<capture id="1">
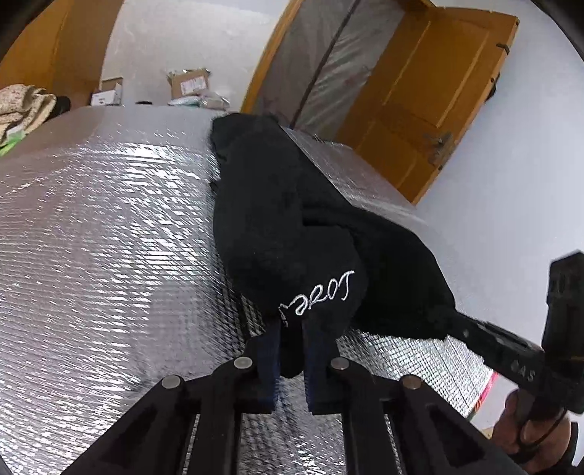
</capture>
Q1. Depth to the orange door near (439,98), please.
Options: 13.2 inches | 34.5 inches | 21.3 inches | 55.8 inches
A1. 34.5 inches

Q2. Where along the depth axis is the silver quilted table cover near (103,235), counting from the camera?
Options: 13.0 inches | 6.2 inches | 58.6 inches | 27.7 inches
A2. 6.2 inches

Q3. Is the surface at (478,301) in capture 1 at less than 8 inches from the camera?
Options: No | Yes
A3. No

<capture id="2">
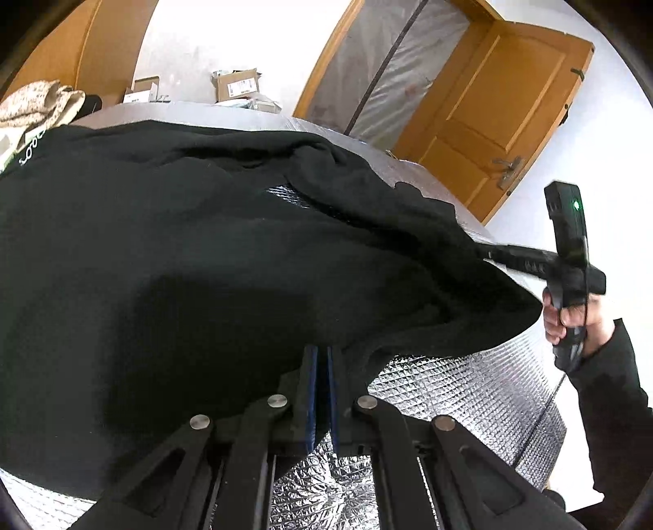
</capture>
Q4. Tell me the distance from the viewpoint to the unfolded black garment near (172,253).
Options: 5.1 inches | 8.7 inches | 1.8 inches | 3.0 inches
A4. 5.1 inches

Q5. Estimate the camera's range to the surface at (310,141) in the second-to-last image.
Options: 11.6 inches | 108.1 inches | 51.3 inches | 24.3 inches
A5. 24.3 inches

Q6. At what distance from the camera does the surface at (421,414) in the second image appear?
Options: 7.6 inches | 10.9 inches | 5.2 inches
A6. 5.2 inches

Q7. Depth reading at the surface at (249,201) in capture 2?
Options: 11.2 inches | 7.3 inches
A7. 7.3 inches

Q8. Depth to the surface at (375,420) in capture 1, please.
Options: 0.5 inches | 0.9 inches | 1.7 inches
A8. 1.7 inches

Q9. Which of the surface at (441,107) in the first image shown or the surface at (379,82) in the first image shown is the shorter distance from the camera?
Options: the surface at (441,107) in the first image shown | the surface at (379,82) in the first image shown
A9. the surface at (441,107) in the first image shown

